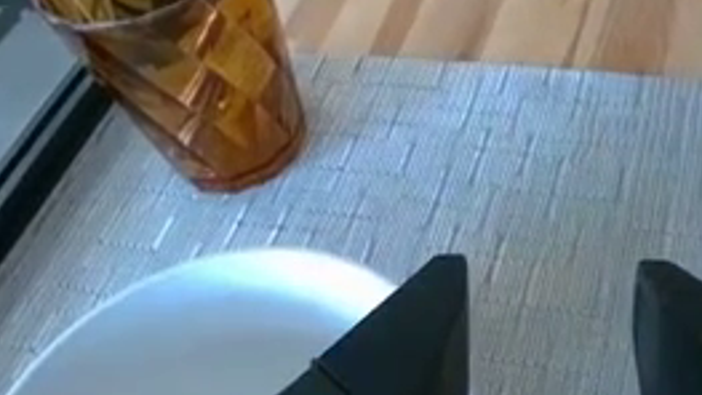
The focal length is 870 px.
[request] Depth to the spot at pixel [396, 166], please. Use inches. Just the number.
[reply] 16.0
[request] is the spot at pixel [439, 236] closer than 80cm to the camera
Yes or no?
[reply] yes
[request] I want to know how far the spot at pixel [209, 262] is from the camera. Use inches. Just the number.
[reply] 11.6
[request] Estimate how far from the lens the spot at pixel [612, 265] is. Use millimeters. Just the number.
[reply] 342
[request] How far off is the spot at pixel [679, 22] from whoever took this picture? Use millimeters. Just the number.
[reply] 417
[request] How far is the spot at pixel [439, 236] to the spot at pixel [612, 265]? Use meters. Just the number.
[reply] 0.076
